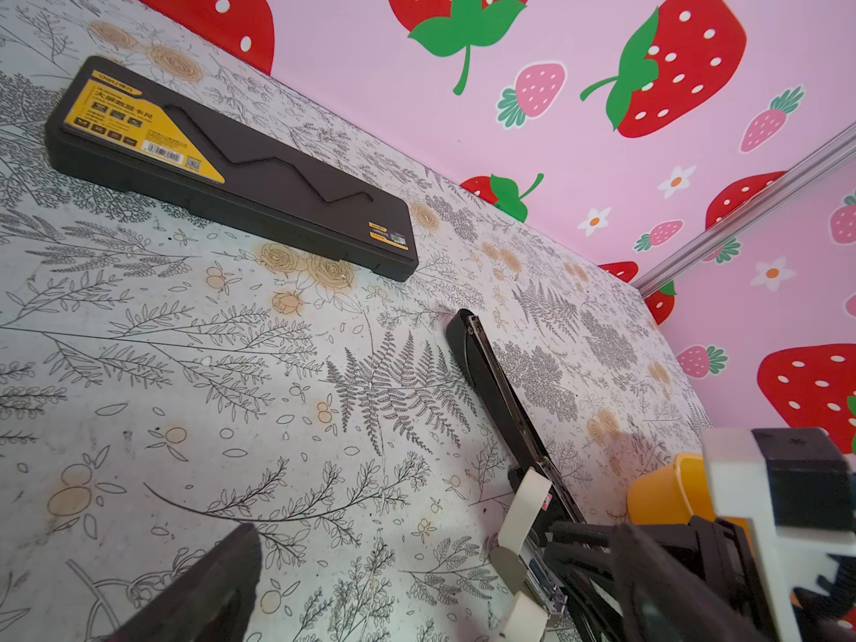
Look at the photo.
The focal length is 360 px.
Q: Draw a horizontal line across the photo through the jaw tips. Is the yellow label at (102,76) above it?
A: yes
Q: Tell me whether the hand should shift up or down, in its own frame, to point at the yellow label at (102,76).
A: up
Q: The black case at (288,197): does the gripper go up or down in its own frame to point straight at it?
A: up
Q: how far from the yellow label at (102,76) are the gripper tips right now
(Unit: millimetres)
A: 332 millimeters
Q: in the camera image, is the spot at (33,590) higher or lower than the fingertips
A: lower
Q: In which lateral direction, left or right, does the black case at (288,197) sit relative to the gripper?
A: left
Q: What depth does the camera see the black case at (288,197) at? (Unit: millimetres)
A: 280 millimeters
